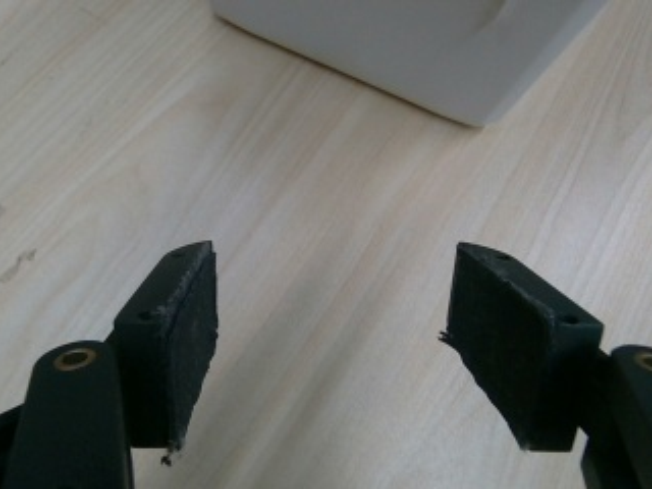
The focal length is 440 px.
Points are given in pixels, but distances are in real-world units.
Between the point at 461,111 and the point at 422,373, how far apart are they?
4.65 inches

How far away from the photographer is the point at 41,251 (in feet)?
0.601

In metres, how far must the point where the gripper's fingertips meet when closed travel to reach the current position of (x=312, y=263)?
0.080

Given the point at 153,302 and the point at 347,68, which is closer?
the point at 153,302

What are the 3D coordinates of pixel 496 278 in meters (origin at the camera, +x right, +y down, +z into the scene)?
(0.033, 0.007, 0.089)

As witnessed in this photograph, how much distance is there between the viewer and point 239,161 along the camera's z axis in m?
0.204

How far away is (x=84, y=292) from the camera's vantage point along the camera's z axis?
180 millimetres

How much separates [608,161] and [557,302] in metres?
0.180

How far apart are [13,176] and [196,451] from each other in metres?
0.147

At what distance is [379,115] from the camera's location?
21.8 cm

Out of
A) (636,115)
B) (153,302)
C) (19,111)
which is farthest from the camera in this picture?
(636,115)

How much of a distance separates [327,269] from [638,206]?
5.92 inches

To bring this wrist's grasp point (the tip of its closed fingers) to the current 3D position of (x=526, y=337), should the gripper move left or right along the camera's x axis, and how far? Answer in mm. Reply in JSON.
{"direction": "right", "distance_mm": 33}

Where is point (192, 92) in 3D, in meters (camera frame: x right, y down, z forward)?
(-0.066, -0.075, 0.213)

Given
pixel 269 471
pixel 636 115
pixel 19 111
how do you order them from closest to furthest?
pixel 269 471, pixel 19 111, pixel 636 115

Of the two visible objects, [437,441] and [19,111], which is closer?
[437,441]

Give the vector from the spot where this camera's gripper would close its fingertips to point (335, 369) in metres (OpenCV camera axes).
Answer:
(0.002, 0.044, 0.067)

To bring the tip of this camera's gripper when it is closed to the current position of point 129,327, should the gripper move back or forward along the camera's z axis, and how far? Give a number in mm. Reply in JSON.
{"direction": "back", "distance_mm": 46}

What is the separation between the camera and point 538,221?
0.209 m

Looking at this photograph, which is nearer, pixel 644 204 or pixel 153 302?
pixel 153 302

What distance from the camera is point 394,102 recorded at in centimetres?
22.1

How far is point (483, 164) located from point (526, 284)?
14.4 centimetres

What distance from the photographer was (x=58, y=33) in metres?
0.217

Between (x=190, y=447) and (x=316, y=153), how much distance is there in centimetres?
13.7

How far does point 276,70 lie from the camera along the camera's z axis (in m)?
0.221

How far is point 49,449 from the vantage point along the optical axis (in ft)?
0.161

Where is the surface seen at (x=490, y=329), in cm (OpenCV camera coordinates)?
(3.3, 1.7, 9.1)
